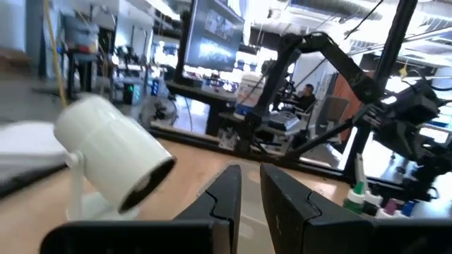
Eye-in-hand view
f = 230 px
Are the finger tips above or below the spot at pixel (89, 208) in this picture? Above.
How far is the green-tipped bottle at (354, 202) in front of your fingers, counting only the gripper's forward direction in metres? 0.247 m.
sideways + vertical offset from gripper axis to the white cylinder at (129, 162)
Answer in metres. Left by 0.132 m / down by 0.078 m.
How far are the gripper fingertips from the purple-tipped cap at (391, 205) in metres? 0.362 m.
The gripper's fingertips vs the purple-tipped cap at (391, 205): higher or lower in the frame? Higher.
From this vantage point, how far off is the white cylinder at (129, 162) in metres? 0.281 m.
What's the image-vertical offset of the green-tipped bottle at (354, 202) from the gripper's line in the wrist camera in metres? Down by 0.208 m.
